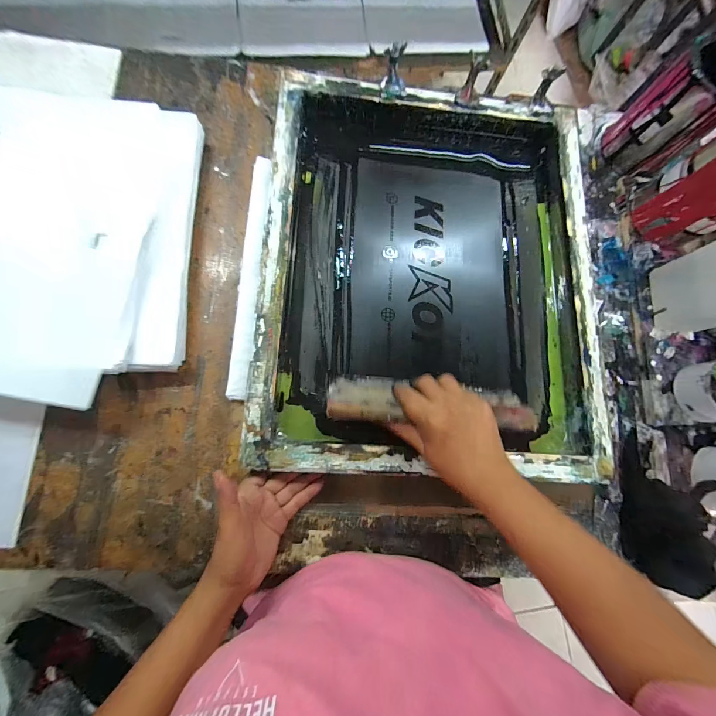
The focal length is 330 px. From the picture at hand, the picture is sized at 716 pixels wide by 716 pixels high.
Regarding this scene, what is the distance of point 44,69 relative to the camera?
0.494 m

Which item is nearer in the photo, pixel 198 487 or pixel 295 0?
pixel 198 487

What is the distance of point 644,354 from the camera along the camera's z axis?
484 mm

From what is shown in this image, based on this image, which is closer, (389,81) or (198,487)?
(198,487)

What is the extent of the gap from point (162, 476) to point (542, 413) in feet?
1.664

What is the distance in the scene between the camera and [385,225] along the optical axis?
0.492 metres

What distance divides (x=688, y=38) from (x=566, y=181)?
124.2 centimetres

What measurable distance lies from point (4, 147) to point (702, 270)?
2.994ft

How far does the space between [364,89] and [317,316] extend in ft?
1.154

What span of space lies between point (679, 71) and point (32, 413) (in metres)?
0.945

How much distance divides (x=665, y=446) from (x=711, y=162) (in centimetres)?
37.7

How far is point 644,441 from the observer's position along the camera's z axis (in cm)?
47.0

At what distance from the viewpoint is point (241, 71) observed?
1.744 feet

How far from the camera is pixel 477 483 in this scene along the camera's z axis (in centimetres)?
33.2

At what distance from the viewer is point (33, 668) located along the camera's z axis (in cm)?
89.5

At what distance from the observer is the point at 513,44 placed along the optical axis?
3.392ft

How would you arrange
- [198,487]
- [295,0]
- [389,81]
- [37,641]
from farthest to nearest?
1. [295,0]
2. [37,641]
3. [389,81]
4. [198,487]

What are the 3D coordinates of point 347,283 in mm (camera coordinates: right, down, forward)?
(-15, -107, 468)

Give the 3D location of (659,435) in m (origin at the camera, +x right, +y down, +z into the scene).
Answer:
(0.429, 0.111, 0.467)

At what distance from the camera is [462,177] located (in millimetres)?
517

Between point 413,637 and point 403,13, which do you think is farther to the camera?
point 403,13

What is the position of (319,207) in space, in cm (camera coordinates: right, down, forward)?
(-5.7, -22.4, 48.8)

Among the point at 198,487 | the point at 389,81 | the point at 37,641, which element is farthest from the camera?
the point at 37,641
